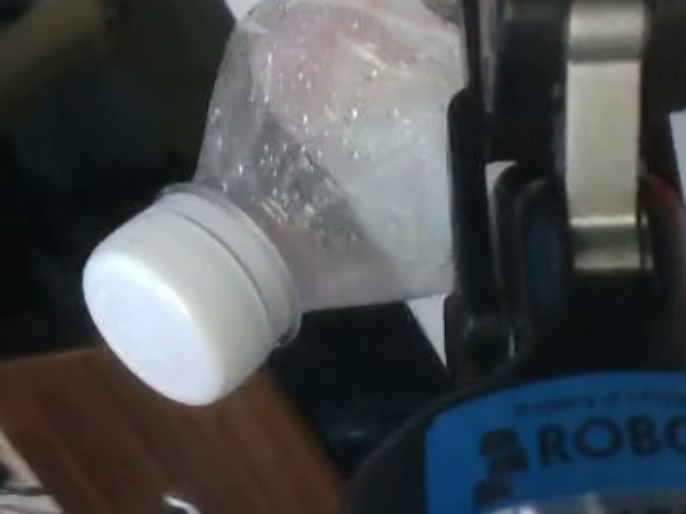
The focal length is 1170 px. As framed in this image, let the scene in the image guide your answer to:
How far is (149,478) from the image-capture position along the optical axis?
1013mm

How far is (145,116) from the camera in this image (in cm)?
193.3

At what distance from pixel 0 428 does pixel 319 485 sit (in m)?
0.369

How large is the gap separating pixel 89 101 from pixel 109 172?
14.6 centimetres

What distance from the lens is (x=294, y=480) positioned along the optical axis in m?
0.899

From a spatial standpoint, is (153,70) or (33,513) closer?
(33,513)

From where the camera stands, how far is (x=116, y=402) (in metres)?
0.967

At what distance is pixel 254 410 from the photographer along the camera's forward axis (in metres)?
0.872

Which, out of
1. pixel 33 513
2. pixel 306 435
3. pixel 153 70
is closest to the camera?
pixel 306 435

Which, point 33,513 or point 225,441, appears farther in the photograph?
point 33,513

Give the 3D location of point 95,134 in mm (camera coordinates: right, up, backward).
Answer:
(-424, 211, -2023)

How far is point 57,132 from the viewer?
6.799 feet

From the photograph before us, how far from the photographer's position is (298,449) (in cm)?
87.2

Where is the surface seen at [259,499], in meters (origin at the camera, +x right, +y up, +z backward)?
(-0.065, -0.191, -0.941)

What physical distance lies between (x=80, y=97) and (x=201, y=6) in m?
0.362

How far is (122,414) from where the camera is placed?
974mm

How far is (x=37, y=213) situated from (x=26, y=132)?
0.536 ft

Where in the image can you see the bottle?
[387, 105]
